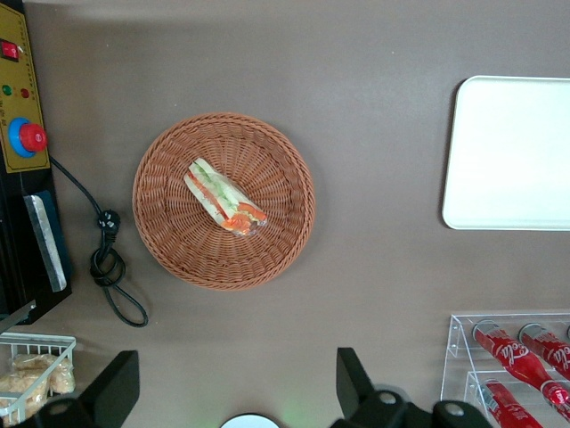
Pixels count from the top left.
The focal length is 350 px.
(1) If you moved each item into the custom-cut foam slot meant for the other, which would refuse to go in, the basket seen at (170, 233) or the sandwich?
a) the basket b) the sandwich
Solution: a
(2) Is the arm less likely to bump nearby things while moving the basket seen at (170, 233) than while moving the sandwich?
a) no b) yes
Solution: a
